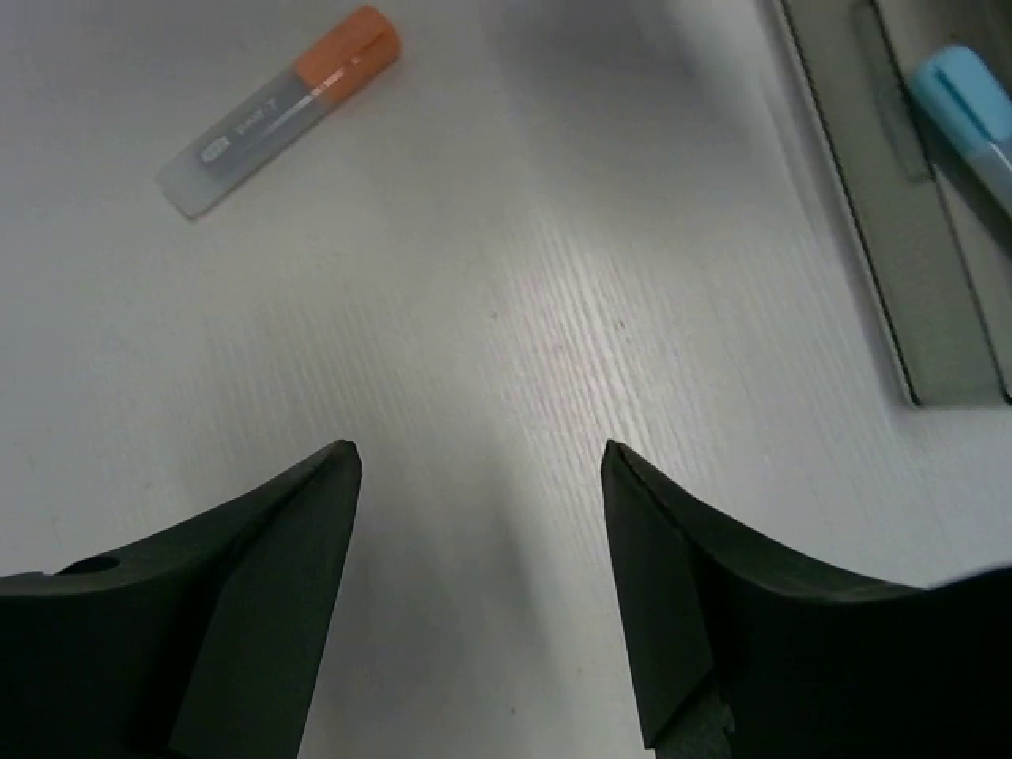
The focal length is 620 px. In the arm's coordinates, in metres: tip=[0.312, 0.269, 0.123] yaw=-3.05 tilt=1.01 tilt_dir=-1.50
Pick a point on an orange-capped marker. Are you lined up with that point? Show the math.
Orange-capped marker: at (359, 46)
Spot straight below the gripper: (482, 461)
Gap right in the image ≈ -0.054 m
Gap up in the image ≈ 0.170 m
Image right, in the arm's axes = (cos(yaw), sin(yaw)) = (cos(-3.05), sin(-3.05)) = (-0.996, -0.091)
Image up, in the arm's axes = (-sin(yaw), cos(yaw)) = (0.091, -0.996)
Move = gap right * image right + gap up * image up = -0.054 * (-0.996, -0.091) + 0.170 * (0.091, -0.996) = (0.069, -0.164) m
Target = tip + move = (0.312, 0.269) + (0.069, -0.164) = (0.381, 0.105) m
Distance to move = sqrt(0.069^2 + (-0.164)^2) = 0.178 m
Lined up (within 0.02 m)? 0.178 >= 0.02, so no
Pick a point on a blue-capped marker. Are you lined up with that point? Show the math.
Blue-capped marker: at (954, 86)
Spot straight below the gripper: (482, 461)
Gap right in the image ≈ 0.189 m
Gap up in the image ≈ 0.152 m
Image right, in the arm's axes = (cos(yaw), sin(yaw)) = (cos(-3.05), sin(-3.05)) = (-0.996, -0.091)
Image up, in the arm's axes = (-sin(yaw), cos(yaw)) = (0.091, -0.996)
Move = gap right * image right + gap up * image up = 0.189 * (-0.996, -0.091) + 0.152 * (0.091, -0.996) = (-0.174, -0.169) m
Target = tip + move = (0.312, 0.269) + (-0.174, -0.169) = (0.138, 0.100) m
Distance to move = sqrt((-0.174)^2 + (-0.169)^2) = 0.243 m
Lined up (within 0.02 m)? 0.243 >= 0.02, so no
